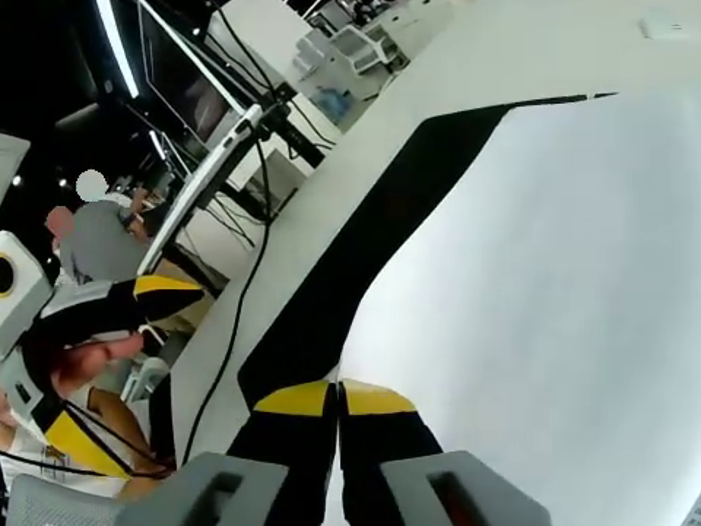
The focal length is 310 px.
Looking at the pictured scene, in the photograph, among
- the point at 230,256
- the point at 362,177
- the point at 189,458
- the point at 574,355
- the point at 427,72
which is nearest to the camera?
the point at 574,355

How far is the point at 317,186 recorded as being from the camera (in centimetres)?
40.3

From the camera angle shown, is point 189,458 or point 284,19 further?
point 284,19

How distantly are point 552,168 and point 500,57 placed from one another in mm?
238

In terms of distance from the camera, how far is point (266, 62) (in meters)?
3.372

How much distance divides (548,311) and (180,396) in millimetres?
379

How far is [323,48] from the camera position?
288.3cm

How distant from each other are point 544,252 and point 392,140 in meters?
0.247

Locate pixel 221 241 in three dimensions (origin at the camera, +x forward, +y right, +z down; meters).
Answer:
(1.676, -0.747, -0.119)

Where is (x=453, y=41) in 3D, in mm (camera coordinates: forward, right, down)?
(432, 196, -396)

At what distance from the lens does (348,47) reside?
2.588 metres

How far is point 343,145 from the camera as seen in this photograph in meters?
0.440

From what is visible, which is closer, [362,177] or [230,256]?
[362,177]

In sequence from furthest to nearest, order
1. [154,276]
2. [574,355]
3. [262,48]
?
[262,48] → [154,276] → [574,355]

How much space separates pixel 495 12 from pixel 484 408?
0.651 meters

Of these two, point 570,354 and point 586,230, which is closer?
point 570,354

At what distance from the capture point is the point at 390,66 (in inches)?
103.75

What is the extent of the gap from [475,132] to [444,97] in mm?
117

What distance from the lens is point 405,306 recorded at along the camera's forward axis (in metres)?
0.176

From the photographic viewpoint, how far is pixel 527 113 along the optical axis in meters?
0.188

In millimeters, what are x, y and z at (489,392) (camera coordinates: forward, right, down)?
(111, 58, 54)

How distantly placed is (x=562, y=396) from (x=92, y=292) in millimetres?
264

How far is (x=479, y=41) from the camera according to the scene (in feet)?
1.149
